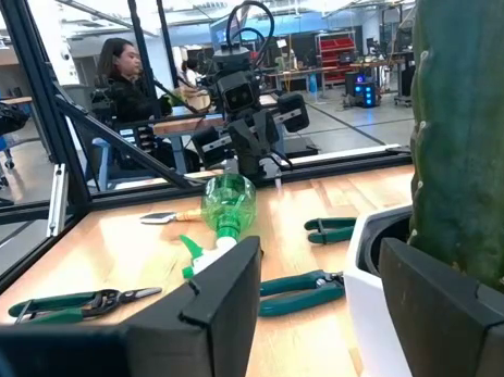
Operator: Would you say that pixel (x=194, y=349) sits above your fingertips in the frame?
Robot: no
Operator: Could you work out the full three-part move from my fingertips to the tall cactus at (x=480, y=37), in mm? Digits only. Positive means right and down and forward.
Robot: [+68, -65, +64]
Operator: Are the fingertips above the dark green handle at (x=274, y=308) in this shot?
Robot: yes
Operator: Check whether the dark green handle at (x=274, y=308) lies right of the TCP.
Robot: no
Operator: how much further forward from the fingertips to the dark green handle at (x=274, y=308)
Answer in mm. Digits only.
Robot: 203
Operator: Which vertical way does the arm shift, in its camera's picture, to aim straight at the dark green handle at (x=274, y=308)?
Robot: down
